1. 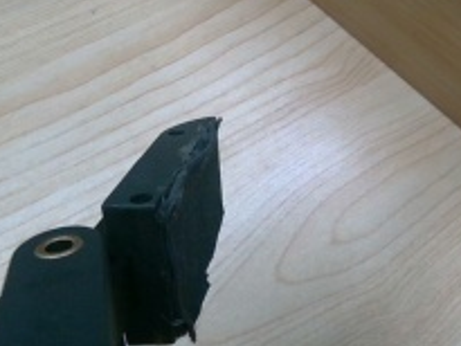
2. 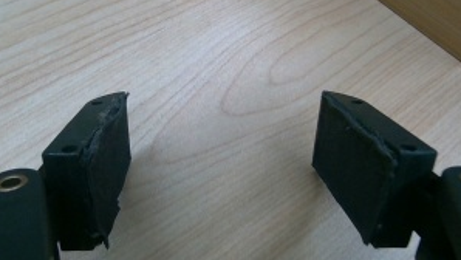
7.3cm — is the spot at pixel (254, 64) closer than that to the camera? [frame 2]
No.
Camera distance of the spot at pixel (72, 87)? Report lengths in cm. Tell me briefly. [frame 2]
Around 11.6cm.
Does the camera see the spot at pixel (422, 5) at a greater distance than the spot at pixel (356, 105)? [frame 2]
Yes.
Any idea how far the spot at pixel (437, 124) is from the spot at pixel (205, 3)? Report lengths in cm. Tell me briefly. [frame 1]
Somewhere around 11.5cm.
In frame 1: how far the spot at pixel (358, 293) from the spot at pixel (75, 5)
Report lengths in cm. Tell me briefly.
Approximately 17.4cm.
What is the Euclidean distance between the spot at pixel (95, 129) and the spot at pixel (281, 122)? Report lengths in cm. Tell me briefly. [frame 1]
About 6.8cm, straight-line.
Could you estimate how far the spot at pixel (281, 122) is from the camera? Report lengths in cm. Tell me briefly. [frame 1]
18.0cm or so.
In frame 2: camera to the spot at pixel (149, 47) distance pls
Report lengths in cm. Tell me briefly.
It's about 12.6cm away.
